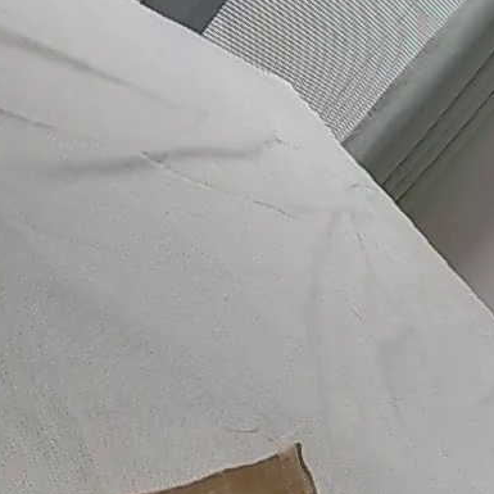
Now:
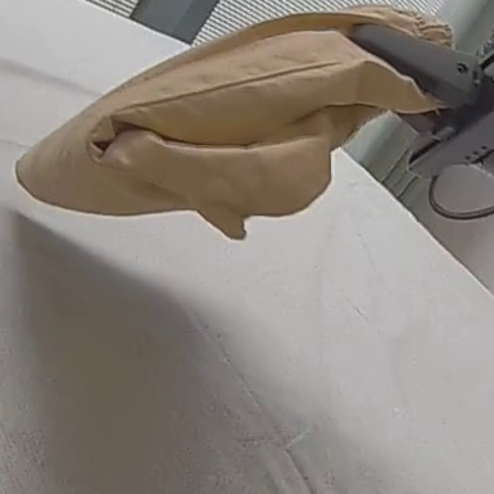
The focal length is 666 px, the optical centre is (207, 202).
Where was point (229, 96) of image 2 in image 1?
moved
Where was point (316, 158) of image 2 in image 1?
moved
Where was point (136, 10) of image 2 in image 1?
out of view
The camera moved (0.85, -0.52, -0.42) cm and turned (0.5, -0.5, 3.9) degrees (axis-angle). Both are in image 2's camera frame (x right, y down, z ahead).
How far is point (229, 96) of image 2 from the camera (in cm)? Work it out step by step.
Match in image 1: it moved, so can't triangulate
Depth ≈ 31.2 cm
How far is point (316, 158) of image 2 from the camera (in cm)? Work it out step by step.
Match in image 1: it moved, so can't triangulate
Depth ≈ 30.6 cm
